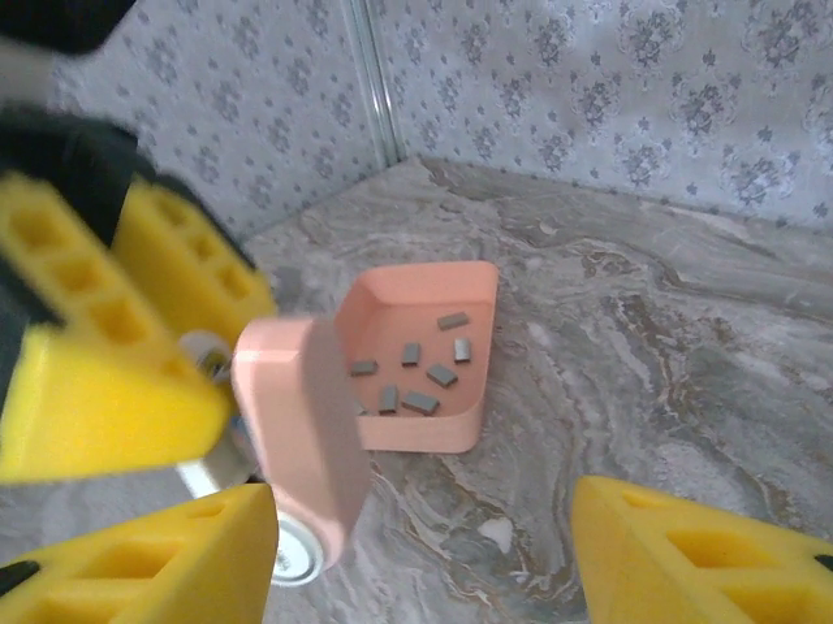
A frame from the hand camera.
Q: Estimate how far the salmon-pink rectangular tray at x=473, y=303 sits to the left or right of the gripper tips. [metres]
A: It's 0.051m to the right.
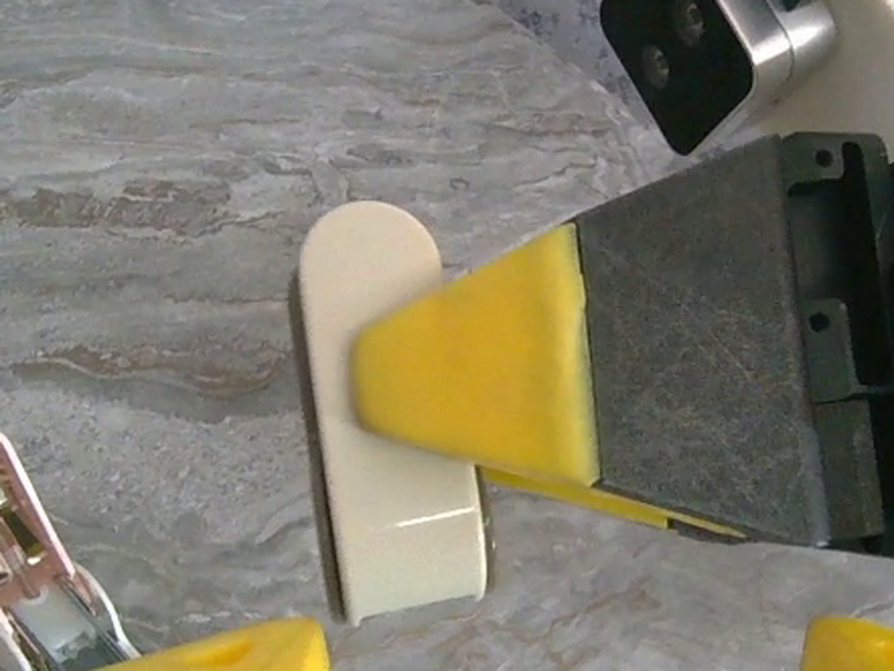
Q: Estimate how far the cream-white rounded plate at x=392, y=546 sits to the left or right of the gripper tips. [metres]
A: It's 0.025m to the left.
